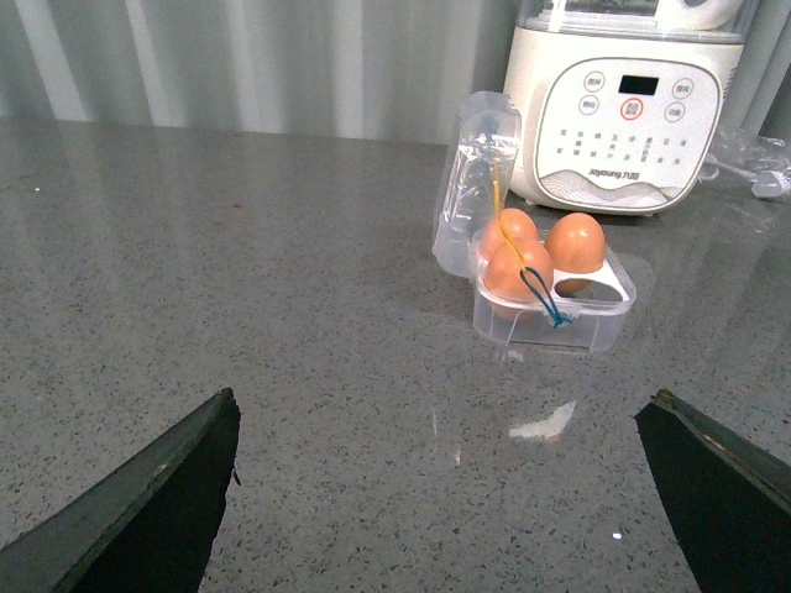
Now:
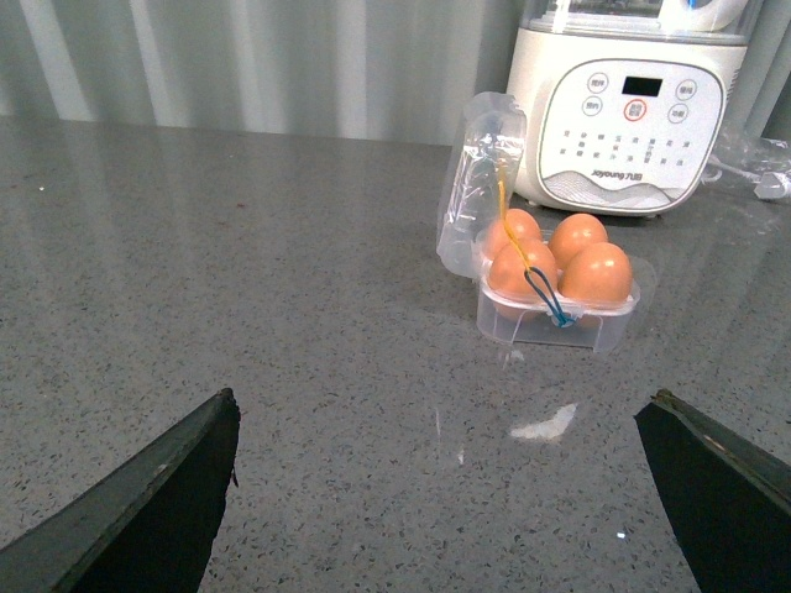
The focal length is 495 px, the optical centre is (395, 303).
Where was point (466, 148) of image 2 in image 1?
[461, 148]
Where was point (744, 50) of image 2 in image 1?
[741, 48]
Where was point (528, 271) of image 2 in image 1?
[523, 270]
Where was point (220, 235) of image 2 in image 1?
[216, 235]
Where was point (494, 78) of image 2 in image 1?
[491, 77]
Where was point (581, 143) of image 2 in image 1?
[578, 142]
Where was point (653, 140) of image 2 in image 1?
[650, 138]
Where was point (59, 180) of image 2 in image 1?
[55, 181]
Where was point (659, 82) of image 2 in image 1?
[655, 80]
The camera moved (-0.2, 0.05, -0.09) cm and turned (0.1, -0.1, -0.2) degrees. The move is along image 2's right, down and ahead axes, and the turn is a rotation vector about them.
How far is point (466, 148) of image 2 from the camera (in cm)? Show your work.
In image 1: (461, 148)
Lens distortion: small
With the camera's turn undone = (461, 148) rotated by (-0.1, 0.1, 0.2) degrees = (462, 149)
Disparity in x = 462 - 466 = -4 px, too small to triangulate
Depth ~ 28.5 cm
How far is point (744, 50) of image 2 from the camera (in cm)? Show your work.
In image 1: (741, 48)
Lens distortion: small
With the camera's turn undone = (741, 48) rotated by (-0.1, 0.1, 0.2) degrees = (743, 50)
Disparity in x = 743 - 744 = -1 px, too small to triangulate
Depth ~ 44.0 cm
